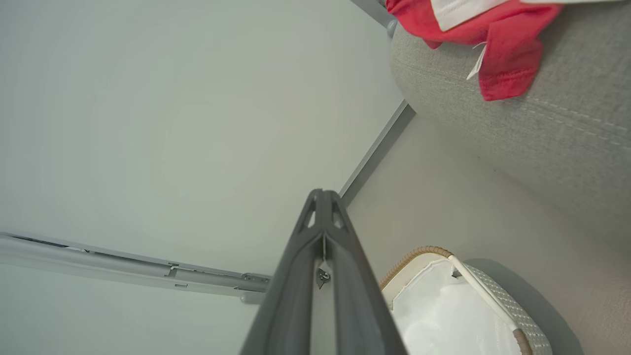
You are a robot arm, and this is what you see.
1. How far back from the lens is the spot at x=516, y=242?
approx. 42.7cm
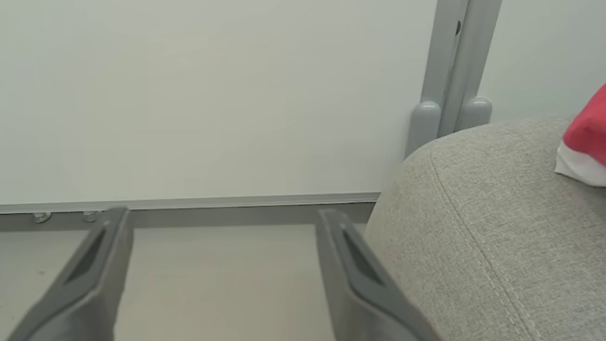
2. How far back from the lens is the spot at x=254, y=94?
approx. 67.6cm
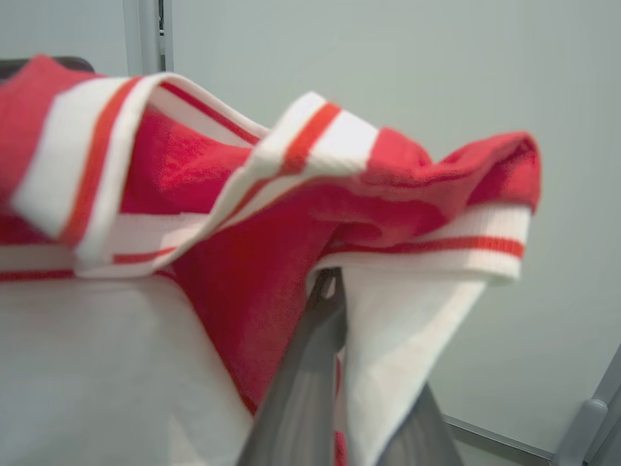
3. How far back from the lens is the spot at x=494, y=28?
approx. 44.1cm
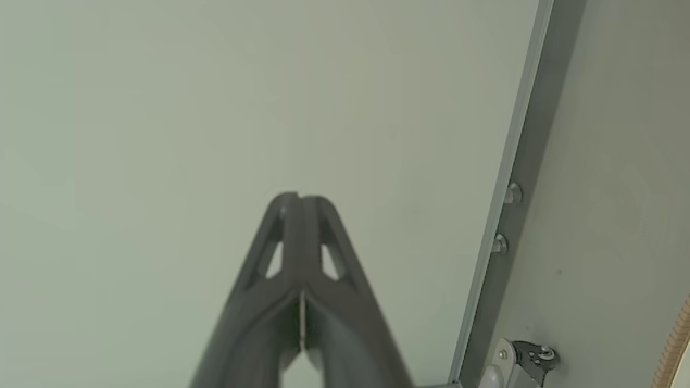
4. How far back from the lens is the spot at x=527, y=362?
approx. 85.1cm
